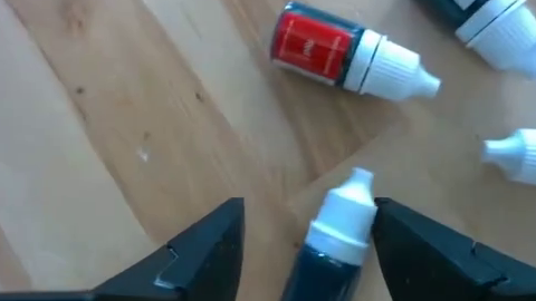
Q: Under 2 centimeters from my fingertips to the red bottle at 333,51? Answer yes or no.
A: no
